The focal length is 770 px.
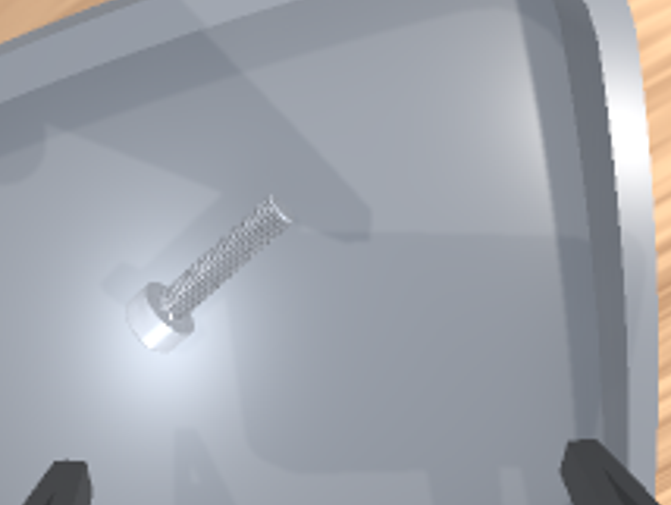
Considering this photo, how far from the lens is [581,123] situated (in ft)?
0.406

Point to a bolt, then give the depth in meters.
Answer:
(170,308), 0.127 meters

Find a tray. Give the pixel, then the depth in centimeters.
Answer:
[311, 371], 14.6 centimeters

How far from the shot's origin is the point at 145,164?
123mm

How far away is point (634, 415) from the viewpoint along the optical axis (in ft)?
0.454

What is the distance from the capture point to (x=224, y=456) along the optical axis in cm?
15.4

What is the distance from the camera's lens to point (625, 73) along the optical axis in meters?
0.107

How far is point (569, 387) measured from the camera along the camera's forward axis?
0.504 ft

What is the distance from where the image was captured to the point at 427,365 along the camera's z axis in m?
0.147
